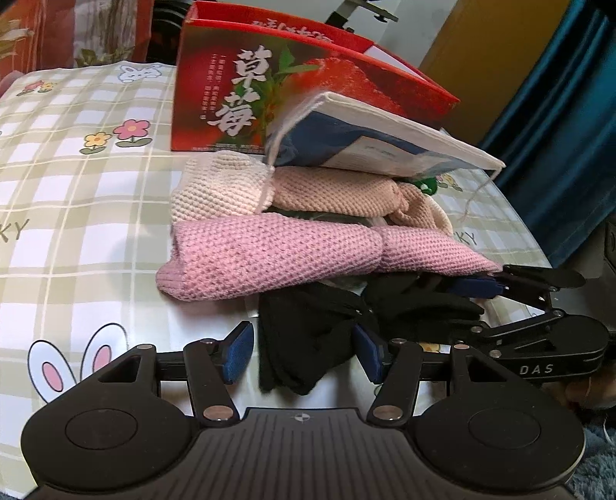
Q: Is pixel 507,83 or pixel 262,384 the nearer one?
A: pixel 262,384
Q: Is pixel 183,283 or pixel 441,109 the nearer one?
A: pixel 183,283
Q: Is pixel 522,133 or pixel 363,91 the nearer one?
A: pixel 363,91
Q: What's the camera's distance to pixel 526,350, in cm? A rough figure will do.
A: approx. 12cm
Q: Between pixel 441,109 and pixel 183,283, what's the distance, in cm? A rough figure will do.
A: approx. 32cm
